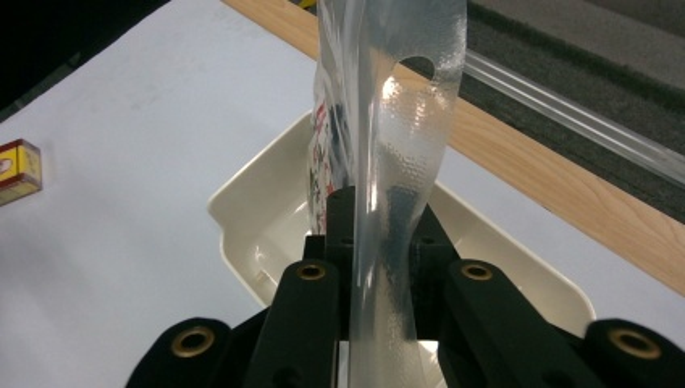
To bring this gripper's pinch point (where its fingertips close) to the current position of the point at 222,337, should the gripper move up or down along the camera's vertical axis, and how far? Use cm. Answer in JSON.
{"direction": "down", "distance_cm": 1.7}

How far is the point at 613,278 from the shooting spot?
280 mm

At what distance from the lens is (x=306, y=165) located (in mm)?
304

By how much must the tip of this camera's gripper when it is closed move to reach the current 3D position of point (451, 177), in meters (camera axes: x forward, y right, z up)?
(0.223, 0.096, 0.022)

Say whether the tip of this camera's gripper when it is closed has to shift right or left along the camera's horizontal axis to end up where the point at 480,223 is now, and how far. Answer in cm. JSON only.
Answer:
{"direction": "right", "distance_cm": 8.0}

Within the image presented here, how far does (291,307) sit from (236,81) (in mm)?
401

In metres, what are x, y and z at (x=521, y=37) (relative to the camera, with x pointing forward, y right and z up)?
(1.160, 0.596, 0.518)

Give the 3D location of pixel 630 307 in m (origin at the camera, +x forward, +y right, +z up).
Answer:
(0.270, 0.224, -0.089)

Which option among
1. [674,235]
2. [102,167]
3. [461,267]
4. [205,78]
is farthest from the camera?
[205,78]

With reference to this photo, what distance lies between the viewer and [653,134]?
96.8cm

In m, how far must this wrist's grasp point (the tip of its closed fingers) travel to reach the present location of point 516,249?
0.143

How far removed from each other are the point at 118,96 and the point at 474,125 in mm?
420

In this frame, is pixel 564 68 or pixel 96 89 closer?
pixel 96 89

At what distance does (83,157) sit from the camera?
1.294ft

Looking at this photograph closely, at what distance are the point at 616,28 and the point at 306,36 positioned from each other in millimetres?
1198

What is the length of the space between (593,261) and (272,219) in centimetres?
27.4

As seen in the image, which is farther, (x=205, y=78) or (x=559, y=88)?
(x=559, y=88)

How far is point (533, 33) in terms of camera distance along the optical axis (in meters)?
1.161

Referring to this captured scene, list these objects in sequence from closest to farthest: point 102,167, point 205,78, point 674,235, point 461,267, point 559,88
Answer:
point 461,267 < point 674,235 < point 102,167 < point 205,78 < point 559,88

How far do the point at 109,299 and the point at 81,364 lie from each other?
0.055 metres

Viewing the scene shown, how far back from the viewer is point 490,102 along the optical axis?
108.9cm

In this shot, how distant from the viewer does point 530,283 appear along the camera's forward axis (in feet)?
0.732

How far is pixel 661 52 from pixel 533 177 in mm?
1148

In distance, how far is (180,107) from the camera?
408 millimetres

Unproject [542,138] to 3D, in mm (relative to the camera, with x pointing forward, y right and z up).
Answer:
(1021, 585, 162)

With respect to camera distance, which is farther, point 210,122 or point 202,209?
point 210,122

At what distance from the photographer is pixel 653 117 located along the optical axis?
0.988m
